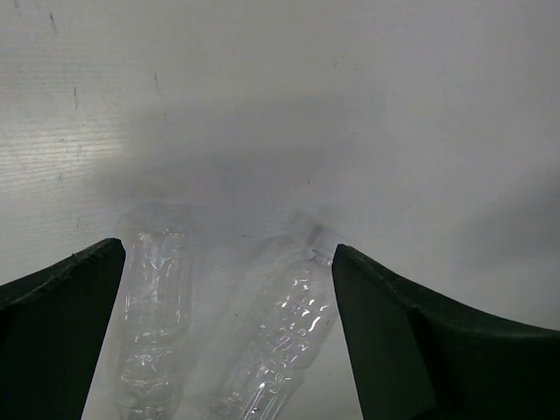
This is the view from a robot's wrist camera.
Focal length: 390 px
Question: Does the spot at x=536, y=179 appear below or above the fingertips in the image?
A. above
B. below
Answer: A. above

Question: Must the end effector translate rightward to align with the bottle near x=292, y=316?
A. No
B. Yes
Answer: B. Yes

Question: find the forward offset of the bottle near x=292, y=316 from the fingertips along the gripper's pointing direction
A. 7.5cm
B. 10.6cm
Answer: A. 7.5cm

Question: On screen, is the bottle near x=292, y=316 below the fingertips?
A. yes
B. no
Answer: A. yes

